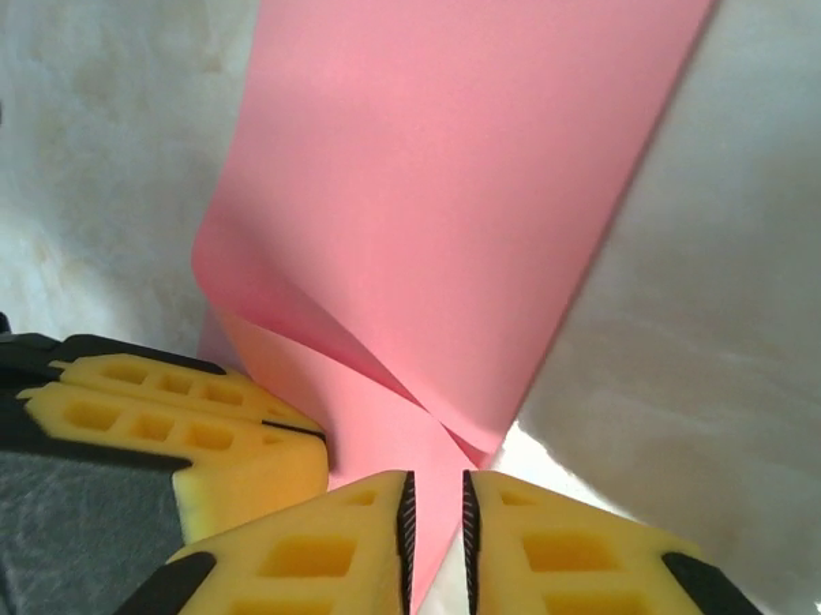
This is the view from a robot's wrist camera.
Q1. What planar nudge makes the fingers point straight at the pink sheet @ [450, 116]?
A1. right 0.2 cm, up 5.8 cm

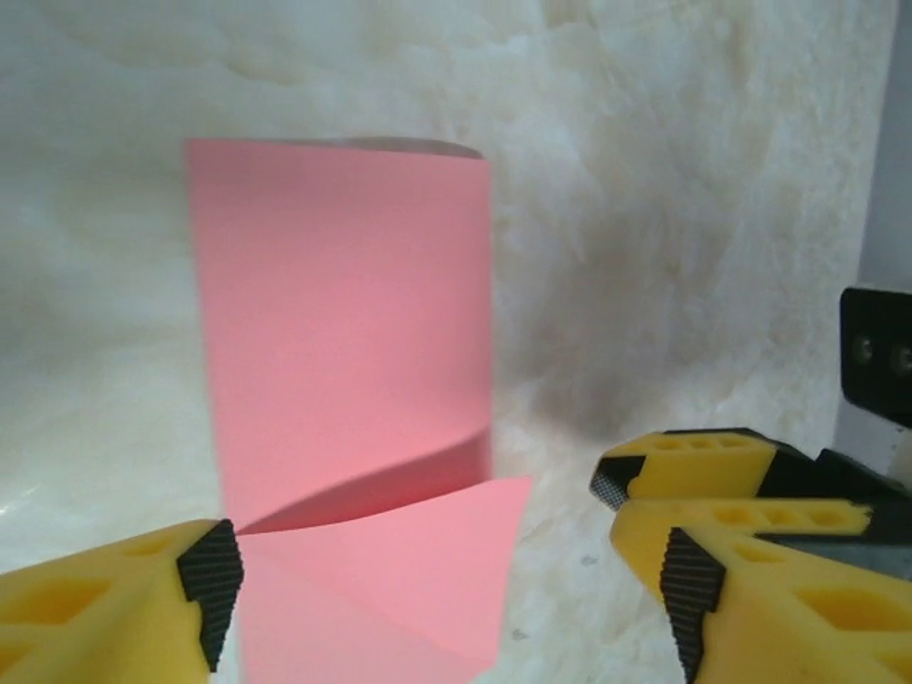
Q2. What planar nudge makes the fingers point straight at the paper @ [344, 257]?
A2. left 3.1 cm, up 2.5 cm

